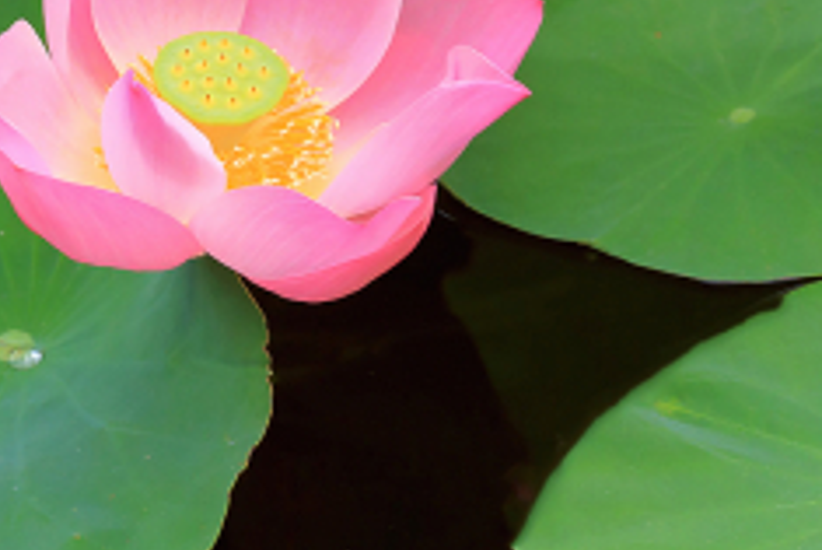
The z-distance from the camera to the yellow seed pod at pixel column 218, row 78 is 75 cm.
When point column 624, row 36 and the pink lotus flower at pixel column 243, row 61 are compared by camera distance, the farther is point column 624, row 36.
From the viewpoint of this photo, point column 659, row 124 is 86 cm away.
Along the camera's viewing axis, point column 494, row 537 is 79 cm out.
